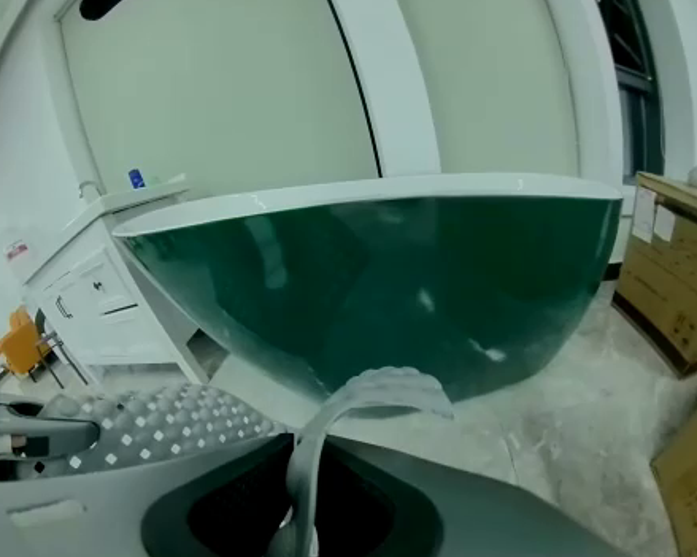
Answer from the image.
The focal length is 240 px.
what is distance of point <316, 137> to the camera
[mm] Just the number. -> 920
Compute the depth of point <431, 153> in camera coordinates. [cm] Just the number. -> 79.9
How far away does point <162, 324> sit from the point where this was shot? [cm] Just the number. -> 62.2
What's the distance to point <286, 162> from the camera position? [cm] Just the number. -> 95.8
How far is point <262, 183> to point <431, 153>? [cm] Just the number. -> 67.2
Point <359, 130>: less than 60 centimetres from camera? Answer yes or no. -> no
